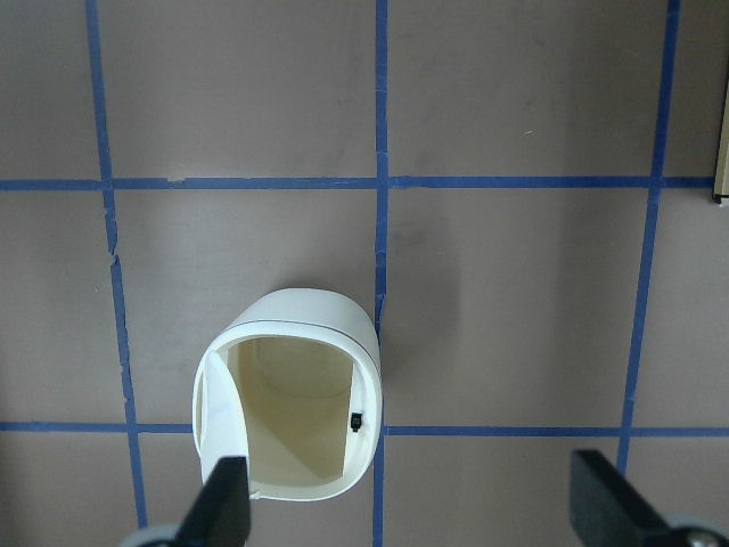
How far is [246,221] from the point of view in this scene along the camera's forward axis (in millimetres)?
468

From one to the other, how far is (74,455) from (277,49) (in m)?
0.44

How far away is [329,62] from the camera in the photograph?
43.6 centimetres

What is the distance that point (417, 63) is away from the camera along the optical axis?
1.424 ft

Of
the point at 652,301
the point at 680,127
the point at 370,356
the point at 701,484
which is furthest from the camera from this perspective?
the point at 701,484

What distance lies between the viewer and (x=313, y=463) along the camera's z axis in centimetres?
40.8

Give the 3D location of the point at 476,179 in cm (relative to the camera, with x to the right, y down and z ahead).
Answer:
(9.1, -7.8, 45.4)

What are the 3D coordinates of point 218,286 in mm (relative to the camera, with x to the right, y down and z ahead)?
(-140, 15, 482)

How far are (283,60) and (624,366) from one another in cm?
40.9

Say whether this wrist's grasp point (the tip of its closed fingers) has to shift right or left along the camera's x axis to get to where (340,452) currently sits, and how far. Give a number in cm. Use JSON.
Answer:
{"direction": "left", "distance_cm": 3.5}

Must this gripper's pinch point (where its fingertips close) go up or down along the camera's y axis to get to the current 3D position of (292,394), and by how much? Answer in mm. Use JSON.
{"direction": "down", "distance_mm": 57}

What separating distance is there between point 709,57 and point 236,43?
0.39 metres

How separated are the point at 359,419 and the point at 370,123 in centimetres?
24.2

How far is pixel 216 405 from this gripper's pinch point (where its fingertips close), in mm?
227

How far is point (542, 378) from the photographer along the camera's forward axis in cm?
49.3

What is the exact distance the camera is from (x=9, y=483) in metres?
0.54

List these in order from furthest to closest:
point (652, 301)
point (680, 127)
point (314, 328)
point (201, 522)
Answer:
point (652, 301) > point (680, 127) > point (314, 328) > point (201, 522)

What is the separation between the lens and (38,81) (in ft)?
1.46

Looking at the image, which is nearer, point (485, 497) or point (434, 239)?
point (434, 239)

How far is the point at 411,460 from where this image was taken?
20.29 inches

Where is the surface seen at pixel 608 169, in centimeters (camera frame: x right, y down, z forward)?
(20.3, -8.6, 44.9)

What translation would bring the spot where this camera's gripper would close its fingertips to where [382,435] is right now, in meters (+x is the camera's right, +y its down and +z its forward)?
(0.000, 0.101, 0.350)

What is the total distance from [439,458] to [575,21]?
40.8cm

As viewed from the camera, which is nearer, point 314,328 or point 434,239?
point 314,328

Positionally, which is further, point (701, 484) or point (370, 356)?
point (701, 484)

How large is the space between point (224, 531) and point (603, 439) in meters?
0.47

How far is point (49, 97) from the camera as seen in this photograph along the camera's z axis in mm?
447
